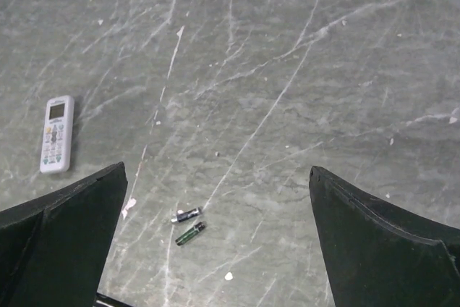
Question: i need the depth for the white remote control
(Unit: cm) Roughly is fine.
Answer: 53 centimetres

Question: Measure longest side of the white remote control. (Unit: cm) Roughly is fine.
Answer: 13 centimetres

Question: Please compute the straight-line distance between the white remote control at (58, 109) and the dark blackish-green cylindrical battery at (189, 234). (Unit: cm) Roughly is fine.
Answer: 31 centimetres

